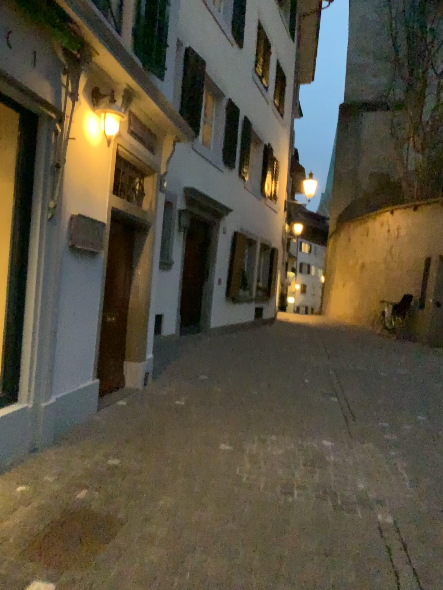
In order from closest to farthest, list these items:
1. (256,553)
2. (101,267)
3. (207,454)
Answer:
(256,553) → (207,454) → (101,267)

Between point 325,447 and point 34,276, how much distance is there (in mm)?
2687

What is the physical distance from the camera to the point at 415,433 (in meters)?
4.62

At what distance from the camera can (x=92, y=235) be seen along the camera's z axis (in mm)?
4133

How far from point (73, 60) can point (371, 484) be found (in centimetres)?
366

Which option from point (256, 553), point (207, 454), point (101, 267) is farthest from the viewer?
point (101, 267)

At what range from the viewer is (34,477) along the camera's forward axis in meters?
3.04

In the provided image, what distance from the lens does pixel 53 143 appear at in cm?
350

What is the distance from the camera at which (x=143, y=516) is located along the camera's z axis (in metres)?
2.69

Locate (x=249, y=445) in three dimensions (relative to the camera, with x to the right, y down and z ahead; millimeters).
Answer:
(232, 1269, 4000)

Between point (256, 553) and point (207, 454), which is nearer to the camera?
point (256, 553)

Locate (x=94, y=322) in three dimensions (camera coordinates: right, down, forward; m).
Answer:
(-1.14, 0.31, 4.47)

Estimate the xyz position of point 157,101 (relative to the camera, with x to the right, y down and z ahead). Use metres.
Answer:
(-0.62, -1.82, 4.79)

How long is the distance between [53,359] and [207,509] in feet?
5.40

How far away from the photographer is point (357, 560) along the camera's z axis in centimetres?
248

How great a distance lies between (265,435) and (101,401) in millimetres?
1617

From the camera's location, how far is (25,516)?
258cm

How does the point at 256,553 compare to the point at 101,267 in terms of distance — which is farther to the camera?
the point at 101,267

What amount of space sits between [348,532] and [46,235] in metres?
2.74

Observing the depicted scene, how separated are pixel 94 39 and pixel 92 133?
2.40 ft

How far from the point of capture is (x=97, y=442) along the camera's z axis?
12.2 feet

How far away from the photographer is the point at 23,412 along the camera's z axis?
340 cm
